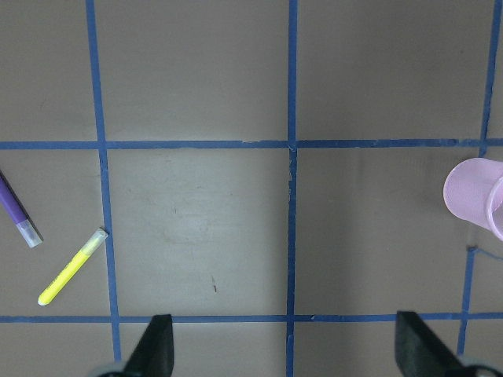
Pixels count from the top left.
The displacement from the fingertips to the purple pen at 8,199 in the end-effector frame is 32.9cm to the left, 1.0cm up and 30.5cm forward.
